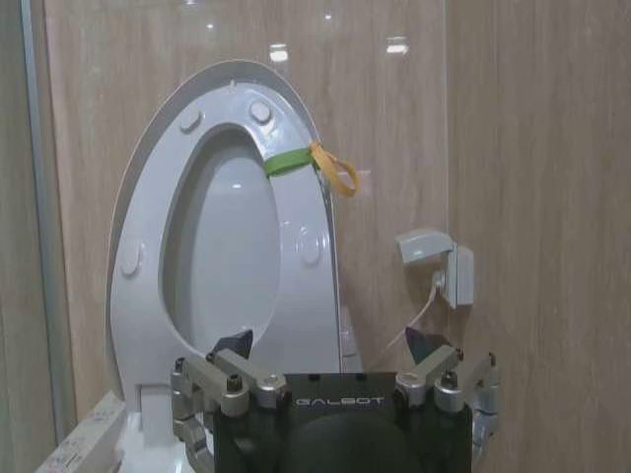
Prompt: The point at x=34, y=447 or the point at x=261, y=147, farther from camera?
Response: point at x=34, y=447

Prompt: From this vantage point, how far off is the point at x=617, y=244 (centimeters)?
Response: 32.6

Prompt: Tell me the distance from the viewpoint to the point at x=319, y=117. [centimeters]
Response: 85.0

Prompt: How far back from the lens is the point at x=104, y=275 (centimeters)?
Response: 88.4

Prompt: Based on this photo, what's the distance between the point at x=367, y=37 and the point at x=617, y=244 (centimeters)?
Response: 67.0

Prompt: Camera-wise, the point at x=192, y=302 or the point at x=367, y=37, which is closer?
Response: point at x=192, y=302

